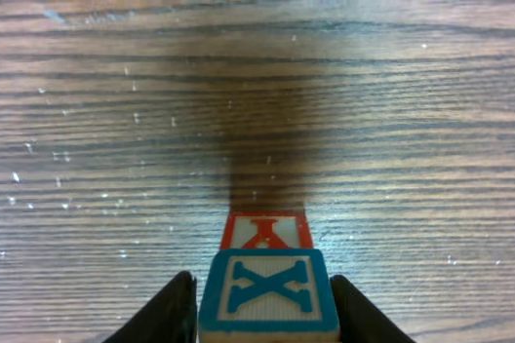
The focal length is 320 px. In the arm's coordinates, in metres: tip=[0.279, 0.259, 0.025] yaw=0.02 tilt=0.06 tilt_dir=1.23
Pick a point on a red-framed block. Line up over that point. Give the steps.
Red-framed block: at (256, 229)
Going straight down, the gripper lands at: (267, 231)
Error right in the image ~ -0.005 m
Error up in the image ~ 0.009 m
Image right, in the arm's axes = (cos(yaw), sin(yaw)) = (cos(0.02), sin(0.02)) = (1.000, 0.020)
Image up, in the arm's axes = (-sin(yaw), cos(yaw)) = (-0.020, 1.000)
Move = error right * image right + error up * image up = -0.005 * (1.000, 0.020) + 0.009 * (-0.020, 1.000) = (-0.005, 0.009) m
Goal = tip + move = (0.279, 0.259) + (-0.005, 0.009) = (0.274, 0.268) m
Distance to move = sqrt((-0.005)**2 + 0.009**2) = 0.010 m
Lined up to begin with (within 0.02 m)? 0.010 < 0.02, so yes
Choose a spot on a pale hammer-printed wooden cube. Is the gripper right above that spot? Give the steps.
Pale hammer-printed wooden cube: at (268, 303)
Going straight down, the gripper lands at: (267, 231)
Error right in the image ~ -0.001 m
Error up in the image ~ 0.015 m, ignoring height (the point only appears below the landing spot because of the viewpoint)
Image right, in the arm's axes = (cos(yaw), sin(yaw)) = (cos(0.02), sin(0.02)) = (1.000, 0.020)
Image up, in the arm's axes = (-sin(yaw), cos(yaw)) = (-0.020, 1.000)
Move = error right * image right + error up * image up = -0.001 * (1.000, 0.020) + 0.015 * (-0.020, 1.000) = (-0.001, 0.015) m
Goal = tip + move = (0.279, 0.259) + (-0.001, 0.015) = (0.278, 0.274) m
Distance to move = sqrt((-0.001)**2 + 0.015**2) = 0.015 m
Lined up (within 0.02 m)? 0.015 < 0.02, so yes
